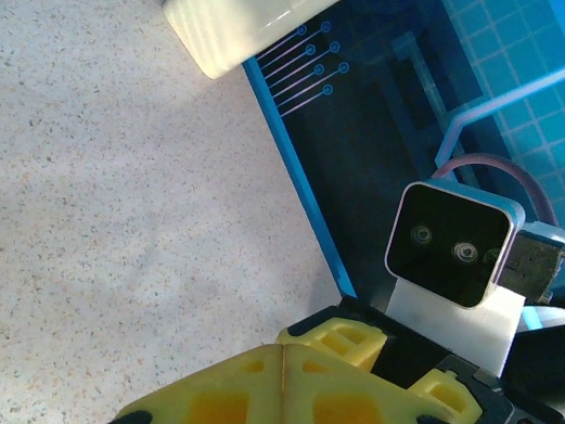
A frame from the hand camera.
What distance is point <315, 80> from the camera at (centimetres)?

70.8 cm

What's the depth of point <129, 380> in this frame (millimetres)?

325 mm

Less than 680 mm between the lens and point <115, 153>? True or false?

true

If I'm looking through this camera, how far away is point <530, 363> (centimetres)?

20.8 cm

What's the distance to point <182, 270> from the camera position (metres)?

0.414 m

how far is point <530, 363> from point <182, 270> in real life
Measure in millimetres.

303 mm

